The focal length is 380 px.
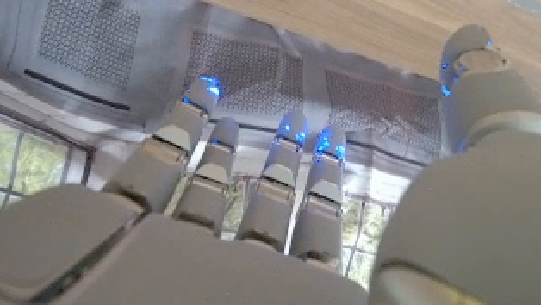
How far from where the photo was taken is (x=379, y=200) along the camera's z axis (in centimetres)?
54.9

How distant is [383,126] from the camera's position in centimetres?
56.6

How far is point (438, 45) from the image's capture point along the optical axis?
0.514 metres

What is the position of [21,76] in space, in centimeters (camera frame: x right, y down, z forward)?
(-29.8, -8.4, 47.8)

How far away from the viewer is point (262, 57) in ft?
1.807

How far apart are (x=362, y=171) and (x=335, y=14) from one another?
0.204 metres

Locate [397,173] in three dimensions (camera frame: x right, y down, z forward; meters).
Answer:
(0.192, 0.029, 0.565)

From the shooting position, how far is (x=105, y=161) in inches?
19.31

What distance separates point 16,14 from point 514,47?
2.023 feet

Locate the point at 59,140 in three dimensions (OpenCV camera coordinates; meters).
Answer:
(-0.247, -0.013, 0.466)

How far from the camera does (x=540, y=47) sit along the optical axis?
45.6cm

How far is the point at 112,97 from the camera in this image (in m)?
0.508

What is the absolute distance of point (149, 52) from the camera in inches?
20.66

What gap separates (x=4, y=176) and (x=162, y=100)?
191 mm

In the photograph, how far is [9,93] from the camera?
17.99 inches

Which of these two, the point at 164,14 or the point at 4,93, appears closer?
the point at 4,93

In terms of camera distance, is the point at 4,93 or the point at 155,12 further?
the point at 155,12

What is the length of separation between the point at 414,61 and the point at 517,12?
201 millimetres

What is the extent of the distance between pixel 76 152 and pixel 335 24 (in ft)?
1.186

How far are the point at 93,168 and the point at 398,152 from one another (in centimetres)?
42.0
